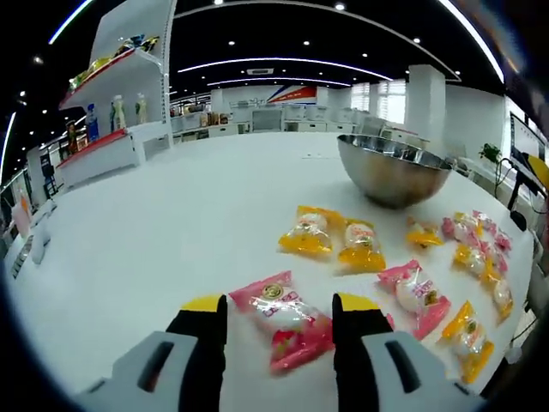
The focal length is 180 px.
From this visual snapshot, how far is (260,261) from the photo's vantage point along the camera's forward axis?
0.17 meters

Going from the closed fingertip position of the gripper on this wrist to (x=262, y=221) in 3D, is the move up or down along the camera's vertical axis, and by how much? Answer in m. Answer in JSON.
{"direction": "up", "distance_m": 0.036}

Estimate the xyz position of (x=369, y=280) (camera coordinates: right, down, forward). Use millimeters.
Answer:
(80, 63, 139)

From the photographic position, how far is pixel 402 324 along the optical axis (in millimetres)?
93

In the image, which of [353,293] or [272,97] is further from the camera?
[272,97]

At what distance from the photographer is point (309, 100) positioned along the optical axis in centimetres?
577.8

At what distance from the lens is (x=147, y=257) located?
161mm

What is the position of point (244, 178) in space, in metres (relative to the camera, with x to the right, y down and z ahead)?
(-0.069, -0.059, 0.347)

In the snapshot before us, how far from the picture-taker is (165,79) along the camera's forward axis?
639 millimetres

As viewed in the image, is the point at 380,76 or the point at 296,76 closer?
the point at 380,76

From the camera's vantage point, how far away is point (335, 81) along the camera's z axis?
5.24 metres

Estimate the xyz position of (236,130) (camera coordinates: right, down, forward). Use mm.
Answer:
(-559, -1003, 2128)

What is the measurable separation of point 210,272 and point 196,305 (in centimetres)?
7.0

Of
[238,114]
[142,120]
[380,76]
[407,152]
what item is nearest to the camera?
[407,152]

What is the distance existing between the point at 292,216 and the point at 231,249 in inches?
3.54

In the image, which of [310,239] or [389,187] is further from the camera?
[389,187]

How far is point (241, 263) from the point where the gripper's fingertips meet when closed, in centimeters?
5.2

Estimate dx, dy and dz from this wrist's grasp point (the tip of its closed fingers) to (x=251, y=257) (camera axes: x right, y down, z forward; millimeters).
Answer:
(-25, -3, 45)

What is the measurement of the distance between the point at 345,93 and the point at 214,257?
735.4 centimetres

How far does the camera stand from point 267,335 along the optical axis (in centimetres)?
10.3

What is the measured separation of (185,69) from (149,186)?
18.143ft

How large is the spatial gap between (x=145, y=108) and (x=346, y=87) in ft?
23.21

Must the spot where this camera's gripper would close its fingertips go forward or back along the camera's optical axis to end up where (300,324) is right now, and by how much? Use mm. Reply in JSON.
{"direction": "back", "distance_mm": 31}

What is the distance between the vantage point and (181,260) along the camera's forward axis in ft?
0.53

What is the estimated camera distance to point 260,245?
0.18 meters

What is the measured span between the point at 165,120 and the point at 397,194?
3.462 feet

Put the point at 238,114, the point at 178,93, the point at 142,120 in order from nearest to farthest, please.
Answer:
the point at 142,120 → the point at 238,114 → the point at 178,93
